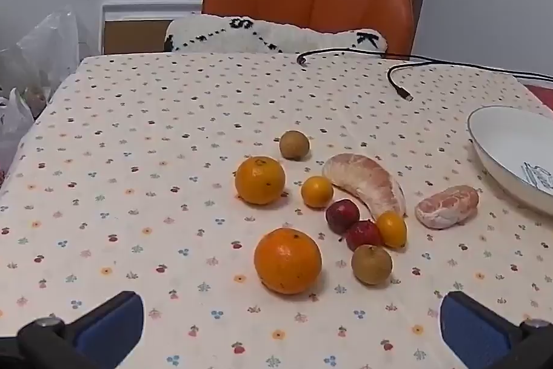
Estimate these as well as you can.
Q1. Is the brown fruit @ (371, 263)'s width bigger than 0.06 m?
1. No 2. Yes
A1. 1.

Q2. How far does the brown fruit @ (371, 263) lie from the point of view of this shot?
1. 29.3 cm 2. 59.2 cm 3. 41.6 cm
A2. 1.

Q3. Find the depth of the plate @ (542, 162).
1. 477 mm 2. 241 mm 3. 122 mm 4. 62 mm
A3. 1.

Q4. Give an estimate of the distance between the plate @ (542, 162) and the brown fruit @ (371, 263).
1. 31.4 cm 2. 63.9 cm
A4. 1.

